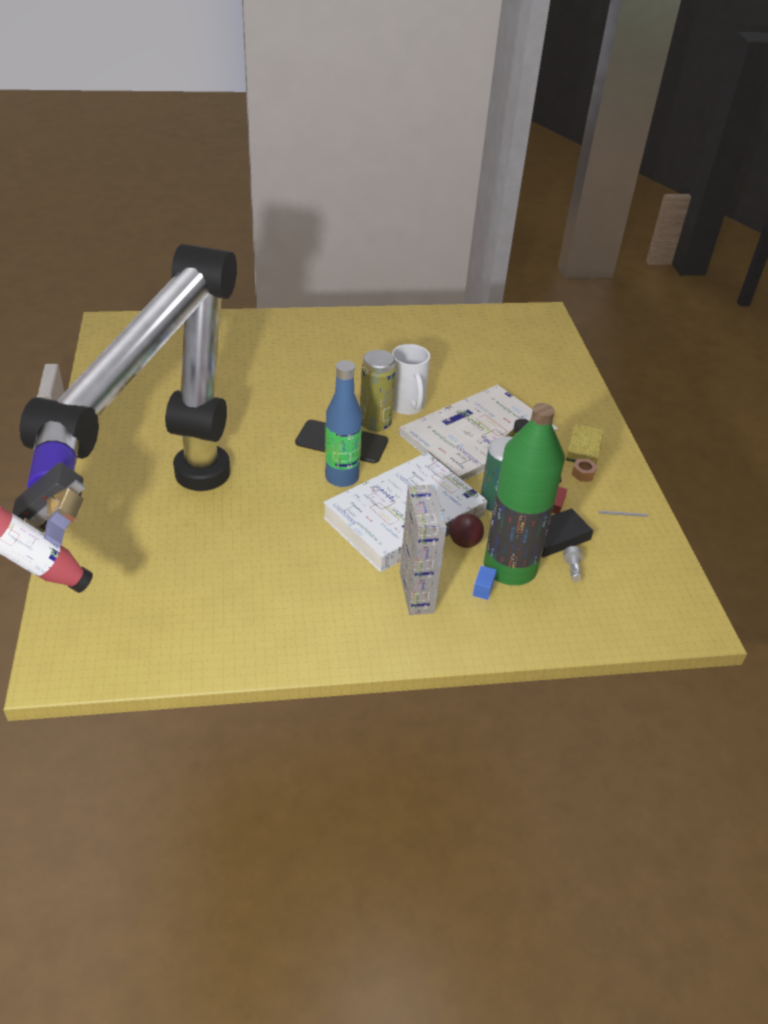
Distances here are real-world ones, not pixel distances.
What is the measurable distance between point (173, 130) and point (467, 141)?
9.682 ft

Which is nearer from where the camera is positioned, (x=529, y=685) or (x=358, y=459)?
(x=358, y=459)

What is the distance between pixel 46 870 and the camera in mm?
1939

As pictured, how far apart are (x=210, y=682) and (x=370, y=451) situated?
55.7 cm

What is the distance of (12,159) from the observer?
178.56 inches

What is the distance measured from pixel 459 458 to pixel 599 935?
1.053m

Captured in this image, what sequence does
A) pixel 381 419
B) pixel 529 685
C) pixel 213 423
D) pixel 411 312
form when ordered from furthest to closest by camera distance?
pixel 529 685 > pixel 411 312 > pixel 381 419 > pixel 213 423

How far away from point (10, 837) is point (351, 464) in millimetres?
1166

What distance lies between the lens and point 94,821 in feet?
6.644

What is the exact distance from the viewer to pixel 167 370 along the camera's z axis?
1824 mm

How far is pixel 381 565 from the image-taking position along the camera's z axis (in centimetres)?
144.2

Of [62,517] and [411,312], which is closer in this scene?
[62,517]

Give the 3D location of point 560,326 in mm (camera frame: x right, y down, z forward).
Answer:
(389, -409, 2025)

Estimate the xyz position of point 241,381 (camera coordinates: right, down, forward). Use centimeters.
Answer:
(-28.1, -25.7, 181.0)

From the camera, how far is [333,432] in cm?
152.1

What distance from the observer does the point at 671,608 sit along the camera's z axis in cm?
142.9

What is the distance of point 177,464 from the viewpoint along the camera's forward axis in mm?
1563
